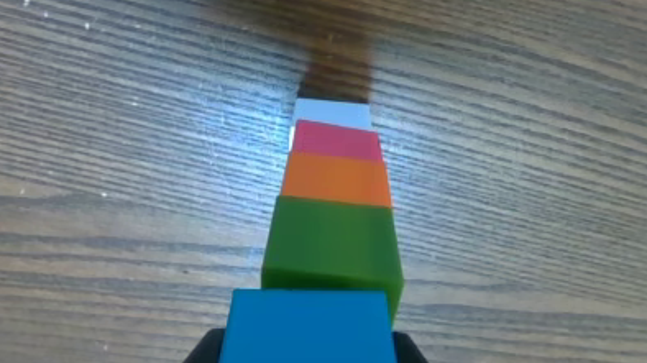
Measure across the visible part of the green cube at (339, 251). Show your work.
Physical span: about 2.6 cm
Edge pixels: (270, 234), (400, 267)
Span in the image = sqrt((400 - 270)^2 + (267 - 234)^2) = 134 px
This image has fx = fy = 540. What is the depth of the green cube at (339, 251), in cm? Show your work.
Distance from the camera = focal length * physical span / span in the image = 540 * 2.6 / 134 = 10.5 cm
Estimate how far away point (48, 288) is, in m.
0.233
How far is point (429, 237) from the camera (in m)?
0.213
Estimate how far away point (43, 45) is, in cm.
18.2
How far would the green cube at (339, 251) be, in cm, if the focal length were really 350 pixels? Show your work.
Distance from the camera = focal length * physical span / span in the image = 350 * 2.6 / 134 = 6.8 cm
